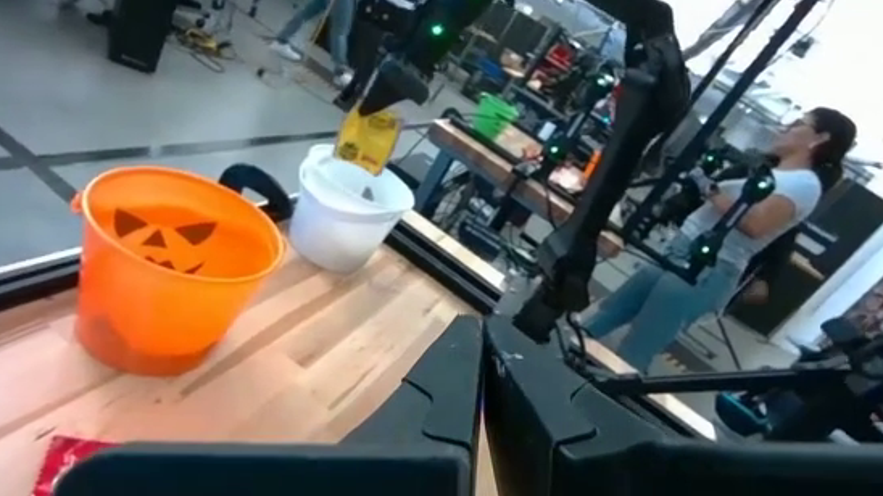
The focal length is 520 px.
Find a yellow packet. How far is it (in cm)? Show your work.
Pixel: (366, 140)
Endpoints: (355, 163), (380, 111)
Span in pixels = sqrt((380 - 355)**2 + (163 - 111)**2) = 58 px
Physical span ~ 7.1 cm
Depth = focal length * physical span / span in pixels = 520 * 7.1 / 58 = 63.7 cm
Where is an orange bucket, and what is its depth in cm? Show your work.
Pixel: (184, 248)
Endpoints: (178, 171), (178, 372)
Span in pixels = 372 - 171 = 201 px
Physical span ~ 17.0 cm
Depth = focal length * physical span / span in pixels = 520 * 17.0 / 201 = 44.0 cm
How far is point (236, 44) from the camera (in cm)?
433.8
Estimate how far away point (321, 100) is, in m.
4.408
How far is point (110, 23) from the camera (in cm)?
320.0
